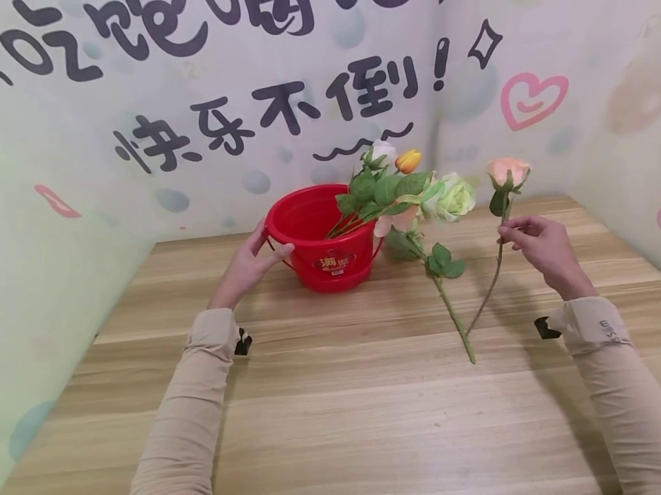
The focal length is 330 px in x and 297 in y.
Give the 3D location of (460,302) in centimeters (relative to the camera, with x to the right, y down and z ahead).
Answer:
(22.0, 10.3, 54.7)

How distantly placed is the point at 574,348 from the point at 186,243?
2.624 ft

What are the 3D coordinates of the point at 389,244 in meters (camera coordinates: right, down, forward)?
(0.121, -0.007, 0.670)

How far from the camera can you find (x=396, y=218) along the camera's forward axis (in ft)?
1.684

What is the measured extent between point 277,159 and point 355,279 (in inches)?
12.12

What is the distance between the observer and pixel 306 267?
0.561m

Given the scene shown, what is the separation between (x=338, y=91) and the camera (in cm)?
57.0

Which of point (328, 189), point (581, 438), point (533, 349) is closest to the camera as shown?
point (581, 438)

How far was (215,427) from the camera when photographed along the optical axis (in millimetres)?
380

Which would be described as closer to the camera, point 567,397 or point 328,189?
point 567,397

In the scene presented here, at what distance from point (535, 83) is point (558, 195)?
31.7cm

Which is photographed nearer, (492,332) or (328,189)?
(492,332)

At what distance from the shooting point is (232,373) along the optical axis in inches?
20.13

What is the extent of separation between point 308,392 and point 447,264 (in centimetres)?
35.2

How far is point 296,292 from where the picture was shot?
62.9 cm

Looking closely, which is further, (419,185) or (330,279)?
(330,279)

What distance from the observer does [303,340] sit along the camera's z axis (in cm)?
53.9

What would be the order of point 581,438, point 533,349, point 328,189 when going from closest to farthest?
point 581,438 < point 533,349 < point 328,189

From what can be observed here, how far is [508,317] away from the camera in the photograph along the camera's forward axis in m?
0.522

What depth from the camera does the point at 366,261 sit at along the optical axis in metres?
0.560

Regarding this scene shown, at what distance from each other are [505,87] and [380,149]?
27.9cm

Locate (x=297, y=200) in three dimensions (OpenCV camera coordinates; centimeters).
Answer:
(-6.0, -9.4, 60.3)

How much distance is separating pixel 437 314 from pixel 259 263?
1.002ft
